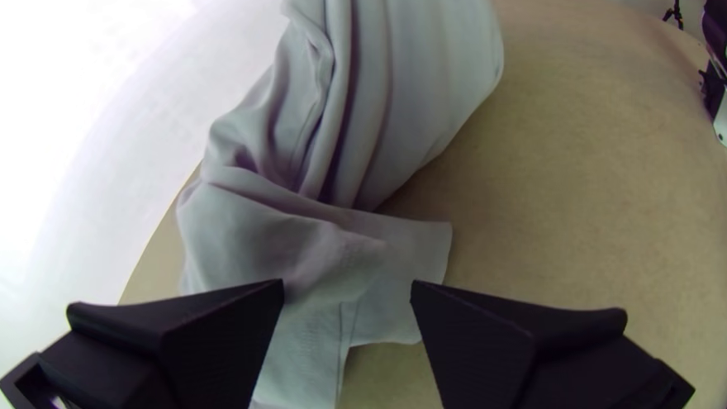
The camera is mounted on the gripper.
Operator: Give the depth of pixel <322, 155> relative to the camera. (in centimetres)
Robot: 15.0 cm
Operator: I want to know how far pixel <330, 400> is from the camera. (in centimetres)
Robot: 12.7 cm
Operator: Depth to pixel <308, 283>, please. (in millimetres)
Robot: 112 mm
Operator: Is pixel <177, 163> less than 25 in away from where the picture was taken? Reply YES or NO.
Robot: YES
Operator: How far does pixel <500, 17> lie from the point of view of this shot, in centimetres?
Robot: 30.4 cm
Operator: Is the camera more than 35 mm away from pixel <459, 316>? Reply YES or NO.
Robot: YES
